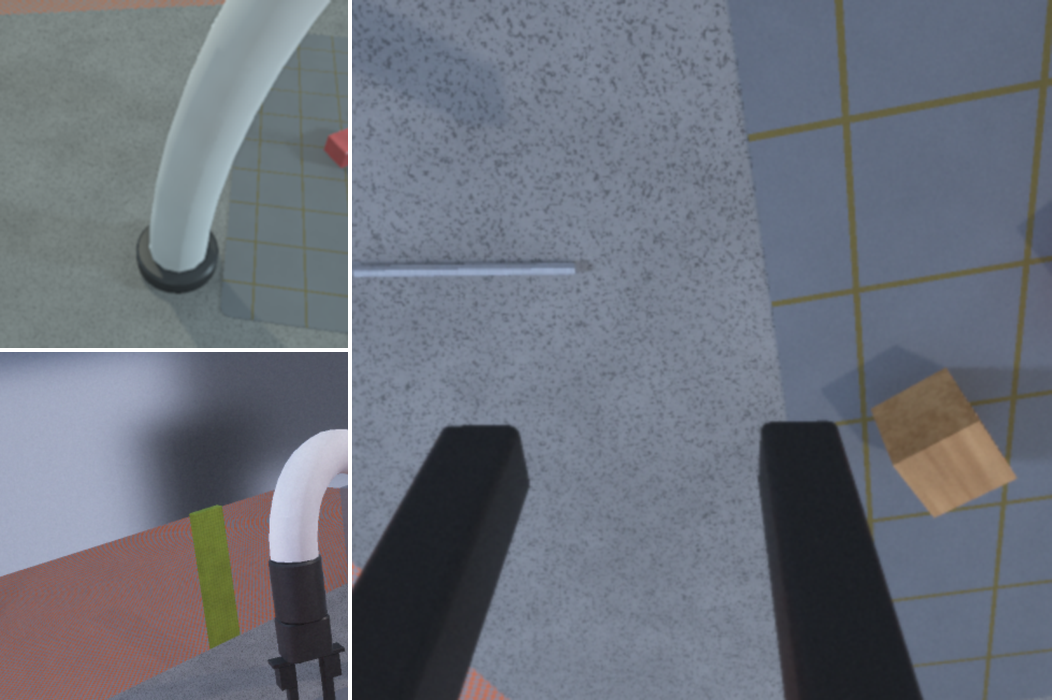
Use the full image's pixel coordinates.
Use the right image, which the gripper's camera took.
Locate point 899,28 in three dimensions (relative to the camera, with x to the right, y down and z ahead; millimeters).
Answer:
(53, -86, 162)

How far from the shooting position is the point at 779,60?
0.166m

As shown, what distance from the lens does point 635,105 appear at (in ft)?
0.568

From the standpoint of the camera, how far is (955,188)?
185 mm

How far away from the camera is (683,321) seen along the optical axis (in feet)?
0.690

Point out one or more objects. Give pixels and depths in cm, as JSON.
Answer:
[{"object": "cube", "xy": [941, 445], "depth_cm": 19.8}]

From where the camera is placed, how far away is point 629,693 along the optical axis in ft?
1.080

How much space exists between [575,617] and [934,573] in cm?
16.8

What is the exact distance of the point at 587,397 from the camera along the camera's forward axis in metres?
0.227

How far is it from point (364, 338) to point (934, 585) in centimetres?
25.9

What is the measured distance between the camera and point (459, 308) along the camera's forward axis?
20.7 cm

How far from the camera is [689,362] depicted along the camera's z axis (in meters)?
0.219

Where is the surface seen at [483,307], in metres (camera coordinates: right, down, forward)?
(-0.073, -0.014, 0.207)

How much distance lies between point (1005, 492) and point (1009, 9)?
0.180 m
